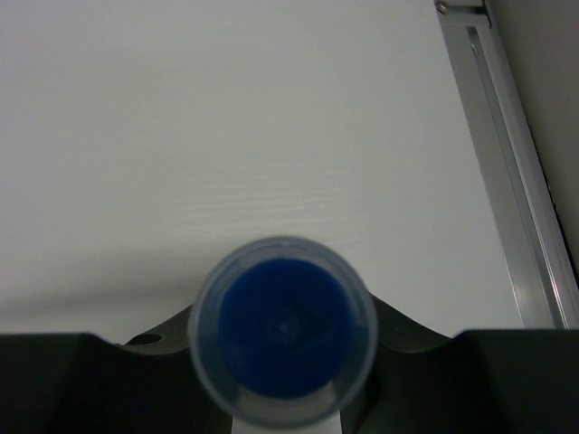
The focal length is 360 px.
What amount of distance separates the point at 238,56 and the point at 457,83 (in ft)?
0.452

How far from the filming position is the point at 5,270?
6.07 inches

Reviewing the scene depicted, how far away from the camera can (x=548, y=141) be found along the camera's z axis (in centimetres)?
23.8

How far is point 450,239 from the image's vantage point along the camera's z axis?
193 millimetres

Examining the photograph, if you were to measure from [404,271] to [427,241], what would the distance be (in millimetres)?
22

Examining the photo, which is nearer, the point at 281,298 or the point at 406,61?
the point at 281,298

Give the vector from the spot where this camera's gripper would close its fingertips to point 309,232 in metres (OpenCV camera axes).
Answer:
(0.010, -0.017, 0.032)

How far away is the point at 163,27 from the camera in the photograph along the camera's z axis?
0.647 feet

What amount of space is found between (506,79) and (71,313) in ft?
0.943

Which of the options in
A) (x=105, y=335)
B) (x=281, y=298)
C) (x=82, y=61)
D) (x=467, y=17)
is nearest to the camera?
(x=281, y=298)

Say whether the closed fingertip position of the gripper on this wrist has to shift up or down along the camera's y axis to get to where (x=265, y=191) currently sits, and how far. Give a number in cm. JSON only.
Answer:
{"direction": "up", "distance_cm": 3.8}

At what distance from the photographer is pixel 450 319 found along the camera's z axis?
0.596 feet

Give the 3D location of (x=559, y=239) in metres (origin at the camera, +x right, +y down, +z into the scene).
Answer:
(0.160, 0.012, 0.212)

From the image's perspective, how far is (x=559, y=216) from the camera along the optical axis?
0.220 meters

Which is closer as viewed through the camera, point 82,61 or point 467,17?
point 82,61

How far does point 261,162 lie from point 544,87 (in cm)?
21.5

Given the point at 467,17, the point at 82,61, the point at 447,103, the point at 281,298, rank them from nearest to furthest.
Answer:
1. the point at 281,298
2. the point at 82,61
3. the point at 447,103
4. the point at 467,17

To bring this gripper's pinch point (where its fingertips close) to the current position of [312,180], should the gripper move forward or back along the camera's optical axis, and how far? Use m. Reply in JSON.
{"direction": "forward", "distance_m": 0.040}

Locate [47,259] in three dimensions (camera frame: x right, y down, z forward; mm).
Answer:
(-111, 18, 158)

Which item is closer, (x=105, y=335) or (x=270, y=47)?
(x=105, y=335)

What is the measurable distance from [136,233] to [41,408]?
0.145 meters

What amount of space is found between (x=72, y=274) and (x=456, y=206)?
19.7cm

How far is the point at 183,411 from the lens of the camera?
61 mm

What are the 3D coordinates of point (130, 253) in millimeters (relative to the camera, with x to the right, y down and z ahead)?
(-76, 16, 164)

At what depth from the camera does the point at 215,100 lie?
0.191 m

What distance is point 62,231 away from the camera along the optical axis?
162 mm

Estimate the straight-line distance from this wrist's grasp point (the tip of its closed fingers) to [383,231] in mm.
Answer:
65
